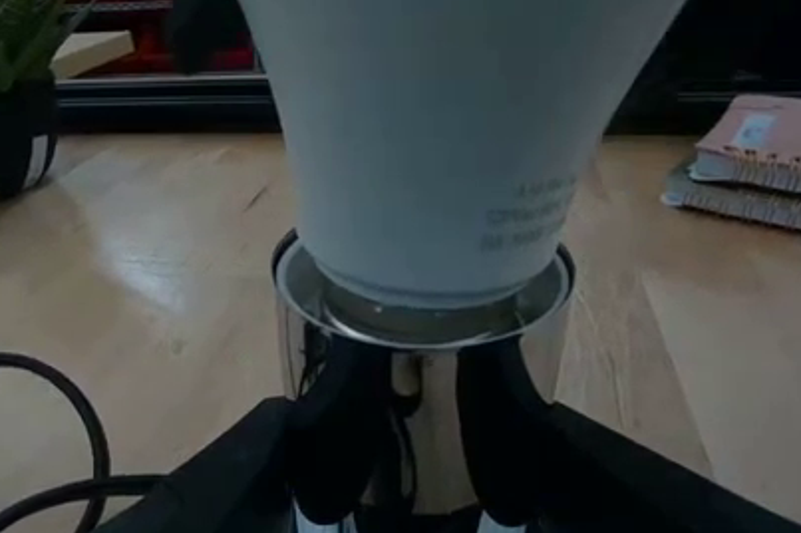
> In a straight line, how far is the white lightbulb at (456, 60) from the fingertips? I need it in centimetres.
Around 6.6 centimetres, I'd say.
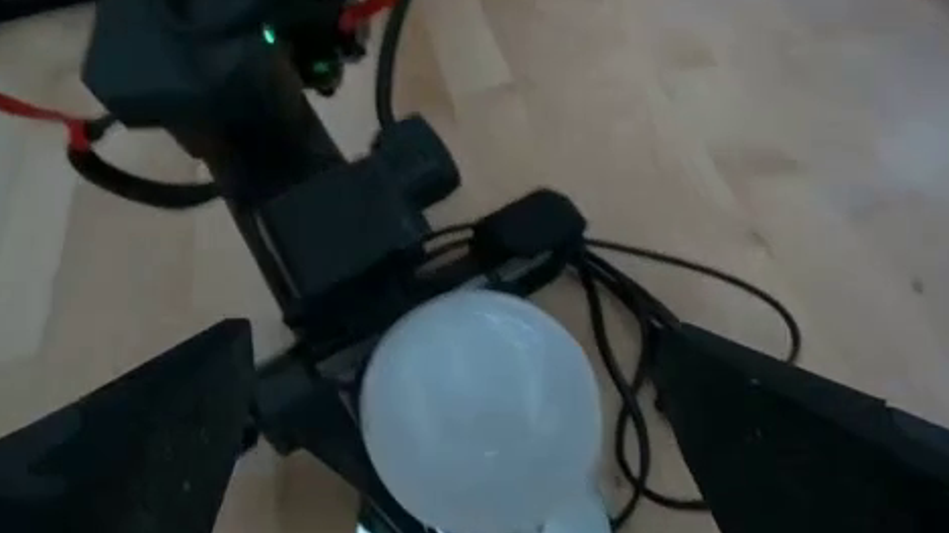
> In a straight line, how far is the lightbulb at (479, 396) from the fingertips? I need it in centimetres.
Around 5.3 centimetres, I'd say.
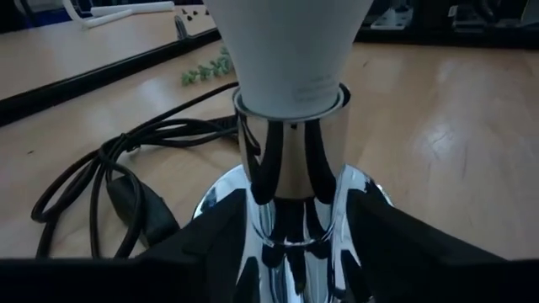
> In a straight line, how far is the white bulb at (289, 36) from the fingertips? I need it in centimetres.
Around 6.5 centimetres, I'd say.
